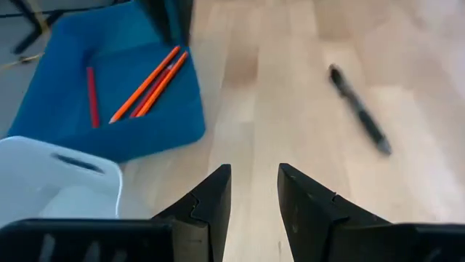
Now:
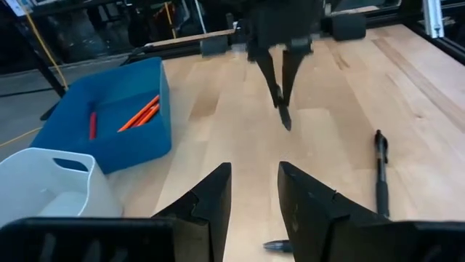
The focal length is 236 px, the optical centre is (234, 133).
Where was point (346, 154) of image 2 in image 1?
[446, 159]
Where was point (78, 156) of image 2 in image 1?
[94, 159]
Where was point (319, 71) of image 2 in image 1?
[387, 29]
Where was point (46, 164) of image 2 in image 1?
[45, 160]
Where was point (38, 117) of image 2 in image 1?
[7, 50]
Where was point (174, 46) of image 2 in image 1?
out of view
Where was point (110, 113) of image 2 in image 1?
[113, 69]
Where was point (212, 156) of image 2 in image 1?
[264, 147]
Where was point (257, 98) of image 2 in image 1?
[310, 63]
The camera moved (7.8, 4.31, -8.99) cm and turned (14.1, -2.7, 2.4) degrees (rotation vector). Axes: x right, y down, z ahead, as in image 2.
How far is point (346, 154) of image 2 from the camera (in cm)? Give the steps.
Same point in image 1: (446, 159)
Lens distortion: small
Without the rotation = (446, 159) rotated by (-14.1, 2.7, -2.4) degrees = (482, 213)
Disparity in x = 482 - 346 = 136 px
Pixels from centre = 482 - 234 = 248 px
Depth = (focal length * move right - pixels from centre * move ahead) / disparity = (236 * 7.8 - 248 * (-8.99)) / 136 = (1840.8 - (-2229.52)) / 136 = 4070.32 / 136 = 29.9 cm
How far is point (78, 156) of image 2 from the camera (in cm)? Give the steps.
Same point in image 1: (94, 159)
Lens distortion: small
Without the rotation = (94, 159) rotated by (-14.1, 2.7, -2.4) degrees = (103, 225)
Disparity in y = 225 - 156 = 69 px
Pixels from centre = 225 - 133 = 92 px
Depth = (focal length * move down - pixels from centre * move ahead) / disparity = (236 * 4.31 - 92 * (-8.99)) / 69 = (1017.16 - (-827.08)) / 69 = 1844.24 / 69 = 26.7 cm
